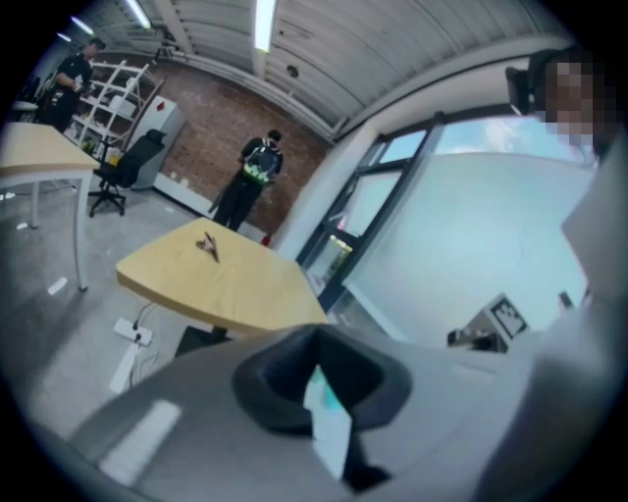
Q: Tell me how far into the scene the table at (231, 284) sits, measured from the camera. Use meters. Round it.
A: It's roughly 0.39 meters from the lens.
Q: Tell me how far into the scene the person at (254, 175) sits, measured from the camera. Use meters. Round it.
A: It's roughly 1.43 meters from the lens.
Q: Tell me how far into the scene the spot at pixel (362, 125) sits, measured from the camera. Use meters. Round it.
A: It's roughly 1.69 meters from the lens.
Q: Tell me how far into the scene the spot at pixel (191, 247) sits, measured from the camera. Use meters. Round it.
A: It's roughly 0.41 meters from the lens.
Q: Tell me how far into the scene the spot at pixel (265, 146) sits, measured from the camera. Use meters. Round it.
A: It's roughly 1.41 meters from the lens.
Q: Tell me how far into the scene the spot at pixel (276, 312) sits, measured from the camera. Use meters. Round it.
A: It's roughly 0.41 meters from the lens.
